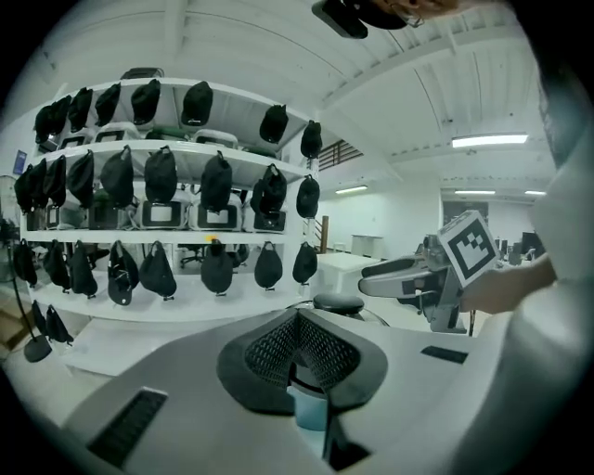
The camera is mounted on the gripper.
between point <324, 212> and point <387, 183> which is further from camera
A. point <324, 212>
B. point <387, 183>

A

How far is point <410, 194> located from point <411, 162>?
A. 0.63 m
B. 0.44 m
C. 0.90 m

C

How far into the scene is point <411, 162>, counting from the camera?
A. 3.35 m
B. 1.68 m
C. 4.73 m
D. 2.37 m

D

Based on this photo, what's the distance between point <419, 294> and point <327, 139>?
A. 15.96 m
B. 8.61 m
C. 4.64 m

C

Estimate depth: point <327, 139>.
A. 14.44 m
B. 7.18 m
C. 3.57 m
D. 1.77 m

C

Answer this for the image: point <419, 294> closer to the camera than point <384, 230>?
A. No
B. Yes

B

